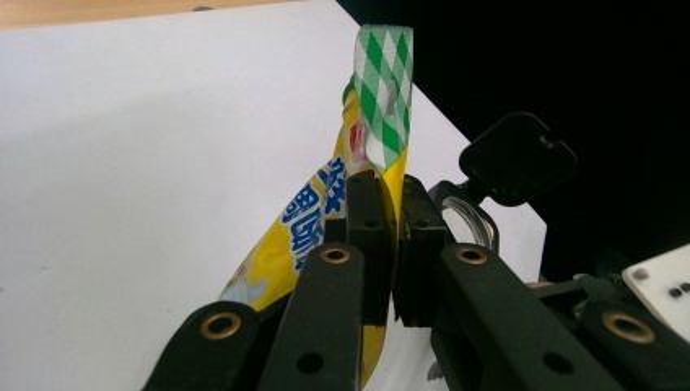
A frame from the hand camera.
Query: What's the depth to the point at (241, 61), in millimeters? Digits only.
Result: 366
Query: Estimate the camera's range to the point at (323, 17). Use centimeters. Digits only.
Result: 51
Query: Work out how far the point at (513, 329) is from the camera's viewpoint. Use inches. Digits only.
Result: 2
